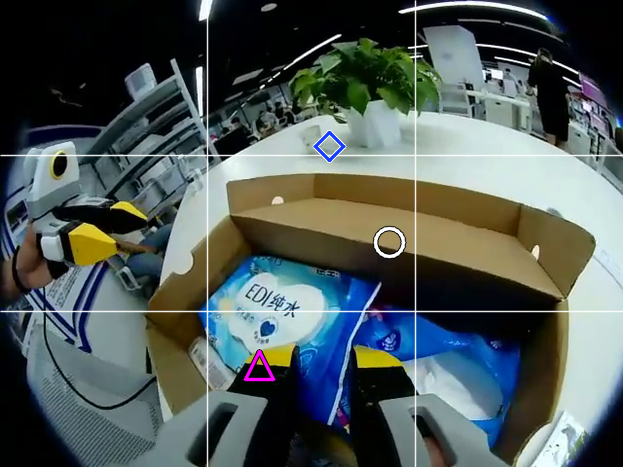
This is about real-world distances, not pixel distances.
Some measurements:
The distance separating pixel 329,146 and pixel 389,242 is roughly 58 centimetres.
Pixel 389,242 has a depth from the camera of 12 centimetres.
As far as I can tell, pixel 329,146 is 60 centimetres from the camera.
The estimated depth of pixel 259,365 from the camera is 8 centimetres.
